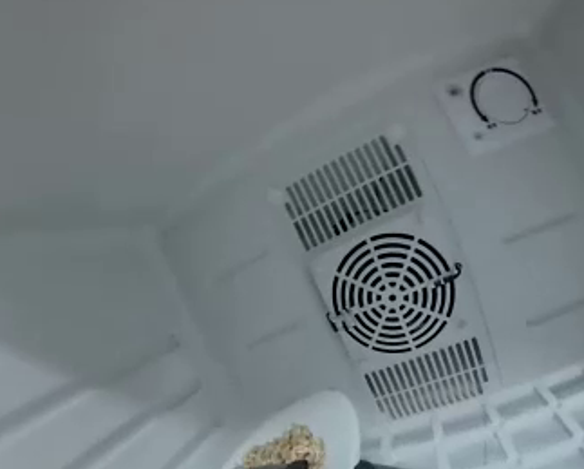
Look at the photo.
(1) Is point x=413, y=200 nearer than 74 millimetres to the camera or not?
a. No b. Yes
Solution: a
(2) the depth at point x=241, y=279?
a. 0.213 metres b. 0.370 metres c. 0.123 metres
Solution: a
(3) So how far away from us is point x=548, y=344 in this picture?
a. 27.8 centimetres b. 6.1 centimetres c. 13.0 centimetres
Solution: c
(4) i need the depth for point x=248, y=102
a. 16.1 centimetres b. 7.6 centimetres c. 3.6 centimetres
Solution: a
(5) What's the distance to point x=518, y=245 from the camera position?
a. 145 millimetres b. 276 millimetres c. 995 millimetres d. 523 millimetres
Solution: a
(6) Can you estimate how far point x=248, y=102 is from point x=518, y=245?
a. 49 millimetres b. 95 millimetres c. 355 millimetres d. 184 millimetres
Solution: d
